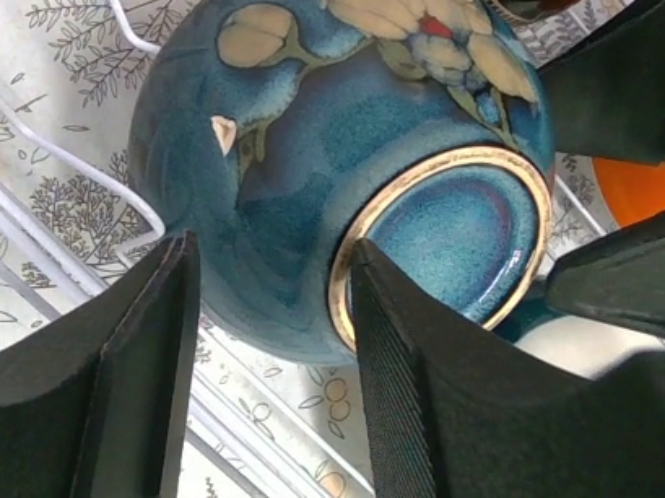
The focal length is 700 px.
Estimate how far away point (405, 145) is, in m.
0.149
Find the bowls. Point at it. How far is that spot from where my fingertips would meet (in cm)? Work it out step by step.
Where the fingertips would meet: at (269, 245), depth ≈ 14.9 cm
Bowls: at (304, 134), depth ≈ 15.0 cm
Ahead = object depth - fingertip depth = 15.0 - 14.9 = 0.1 cm
Right of the fingertips ≈ 0.8 cm
Down from the fingertips ≈ -2.4 cm
Straight-line distance = √(ahead² + right² + down²) = √(0.1² + 0.8² + (-2.4)²) = 2.5 cm
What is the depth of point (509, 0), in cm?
23.7
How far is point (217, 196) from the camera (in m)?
0.156
